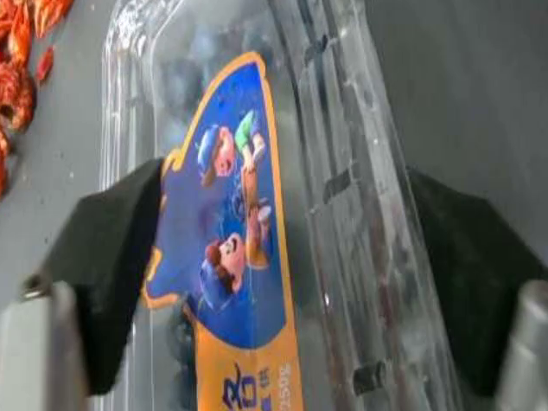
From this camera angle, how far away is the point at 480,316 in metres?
0.10

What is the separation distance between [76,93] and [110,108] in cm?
4.3

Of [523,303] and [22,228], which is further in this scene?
[22,228]

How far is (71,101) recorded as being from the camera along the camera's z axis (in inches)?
10.26

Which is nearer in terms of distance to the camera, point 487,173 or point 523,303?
point 523,303

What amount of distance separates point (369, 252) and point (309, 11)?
0.08 meters

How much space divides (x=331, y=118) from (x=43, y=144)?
20.9 cm

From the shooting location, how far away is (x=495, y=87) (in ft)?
0.43

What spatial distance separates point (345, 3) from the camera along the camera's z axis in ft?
0.54

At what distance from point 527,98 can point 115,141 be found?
18.6 centimetres

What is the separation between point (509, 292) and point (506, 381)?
0.01 m

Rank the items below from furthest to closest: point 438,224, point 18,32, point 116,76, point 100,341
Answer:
1. point 18,32
2. point 116,76
3. point 438,224
4. point 100,341

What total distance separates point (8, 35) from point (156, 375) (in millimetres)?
291

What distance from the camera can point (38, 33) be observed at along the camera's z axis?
0.944 feet

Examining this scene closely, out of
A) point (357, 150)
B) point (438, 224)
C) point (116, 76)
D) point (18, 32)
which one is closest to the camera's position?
point (438, 224)

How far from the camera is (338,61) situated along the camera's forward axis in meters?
0.15

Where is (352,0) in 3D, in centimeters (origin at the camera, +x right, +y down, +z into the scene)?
(3.0, -5.9, 16.3)

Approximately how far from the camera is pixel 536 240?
116mm

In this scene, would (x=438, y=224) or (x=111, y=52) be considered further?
(x=111, y=52)

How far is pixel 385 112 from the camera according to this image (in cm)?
14.4

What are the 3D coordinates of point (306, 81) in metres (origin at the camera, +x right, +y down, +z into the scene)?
(0.011, -0.034, 0.154)

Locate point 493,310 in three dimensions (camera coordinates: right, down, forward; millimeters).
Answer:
(44, 16, 90)

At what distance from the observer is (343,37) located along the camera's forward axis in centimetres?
15.7
